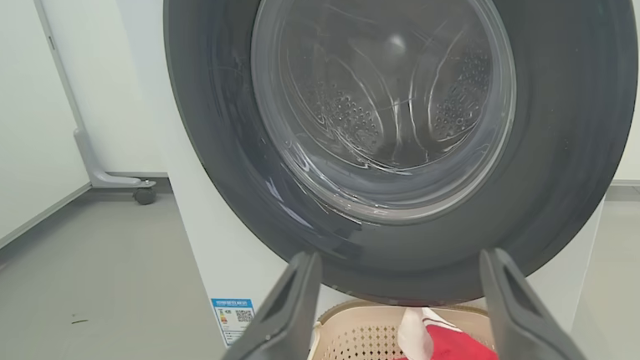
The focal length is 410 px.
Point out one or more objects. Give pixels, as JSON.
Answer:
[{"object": "door", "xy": [570, 106]}]

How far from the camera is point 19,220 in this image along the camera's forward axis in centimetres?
98.1

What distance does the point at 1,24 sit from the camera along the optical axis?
0.929m

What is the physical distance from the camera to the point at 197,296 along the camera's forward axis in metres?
0.757

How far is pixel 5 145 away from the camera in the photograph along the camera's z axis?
968 mm

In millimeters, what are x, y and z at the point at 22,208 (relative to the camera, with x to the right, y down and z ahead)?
(-641, 64, 996)

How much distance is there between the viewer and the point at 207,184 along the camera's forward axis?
530mm

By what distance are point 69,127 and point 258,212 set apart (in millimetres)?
848

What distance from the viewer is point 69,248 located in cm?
92.4

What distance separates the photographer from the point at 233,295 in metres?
0.577

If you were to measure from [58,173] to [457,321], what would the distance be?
101.4 cm

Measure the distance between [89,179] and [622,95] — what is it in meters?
1.221

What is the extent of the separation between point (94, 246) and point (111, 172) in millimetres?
313

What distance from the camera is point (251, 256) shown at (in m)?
0.553

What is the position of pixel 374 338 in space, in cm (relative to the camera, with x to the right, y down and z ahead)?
(7.0, 20.7, 51.8)
